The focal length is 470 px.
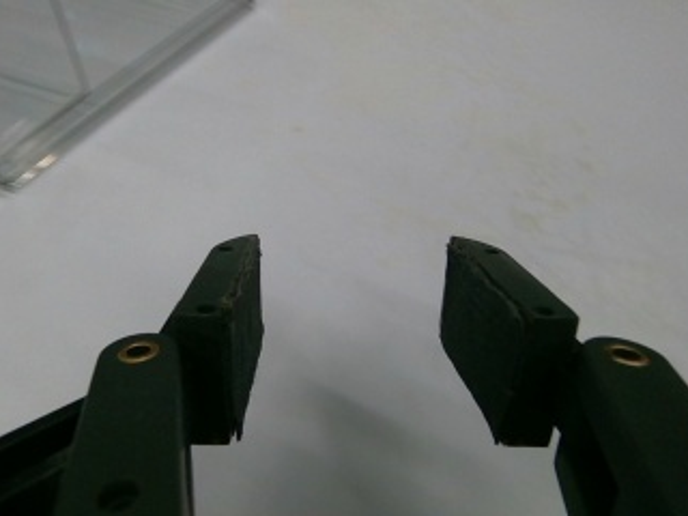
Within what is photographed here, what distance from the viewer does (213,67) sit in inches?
10.89

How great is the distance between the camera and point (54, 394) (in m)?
0.147

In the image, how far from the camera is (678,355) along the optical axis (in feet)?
0.576

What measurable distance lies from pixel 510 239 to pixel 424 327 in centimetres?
6.3

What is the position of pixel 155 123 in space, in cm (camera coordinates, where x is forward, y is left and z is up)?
(23.9, 9.9, 7.1)

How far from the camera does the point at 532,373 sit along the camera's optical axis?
0.074 metres

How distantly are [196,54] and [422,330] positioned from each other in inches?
8.90

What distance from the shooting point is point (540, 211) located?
0.216 metres

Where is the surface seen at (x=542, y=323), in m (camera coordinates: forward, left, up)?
(0.071, -0.029, -0.010)

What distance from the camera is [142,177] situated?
8.37 inches

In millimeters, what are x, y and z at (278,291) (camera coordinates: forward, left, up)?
(176, 25, -13)

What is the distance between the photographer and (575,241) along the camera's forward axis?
206 millimetres

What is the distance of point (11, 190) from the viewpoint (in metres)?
0.202

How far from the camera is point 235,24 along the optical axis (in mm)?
315
